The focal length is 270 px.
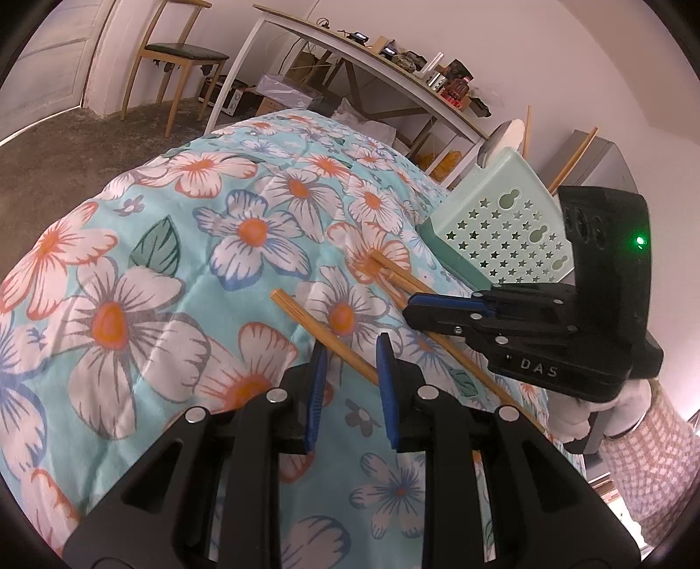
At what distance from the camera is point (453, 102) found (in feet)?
3.860

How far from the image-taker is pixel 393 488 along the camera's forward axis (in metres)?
0.086

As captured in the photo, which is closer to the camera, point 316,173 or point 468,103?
point 316,173

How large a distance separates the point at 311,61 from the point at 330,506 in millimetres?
1963

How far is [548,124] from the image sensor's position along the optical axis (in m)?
1.619

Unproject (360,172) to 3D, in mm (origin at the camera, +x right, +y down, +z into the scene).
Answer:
(10, -111, 267)

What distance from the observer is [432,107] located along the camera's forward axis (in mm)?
856

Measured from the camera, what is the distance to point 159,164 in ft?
0.438

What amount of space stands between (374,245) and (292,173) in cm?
8.0

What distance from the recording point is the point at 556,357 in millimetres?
97

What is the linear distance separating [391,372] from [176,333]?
0.265ft

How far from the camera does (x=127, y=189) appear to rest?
0.340 feet

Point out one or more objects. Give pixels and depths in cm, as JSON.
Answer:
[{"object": "long desk", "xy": [372, 57], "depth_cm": 77.9}, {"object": "bamboo chopstick", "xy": [306, 322], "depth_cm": 11.7}, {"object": "spoon", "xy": [503, 136], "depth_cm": 21.4}, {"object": "flowered quilt", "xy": [175, 263], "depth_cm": 9.6}]

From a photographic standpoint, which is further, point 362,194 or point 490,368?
point 362,194

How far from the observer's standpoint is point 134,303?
0.076 metres

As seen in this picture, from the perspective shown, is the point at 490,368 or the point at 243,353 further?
the point at 490,368

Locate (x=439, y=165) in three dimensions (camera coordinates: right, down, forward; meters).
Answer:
(0.650, -0.840, 1.797)

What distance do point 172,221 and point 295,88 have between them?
4.323ft
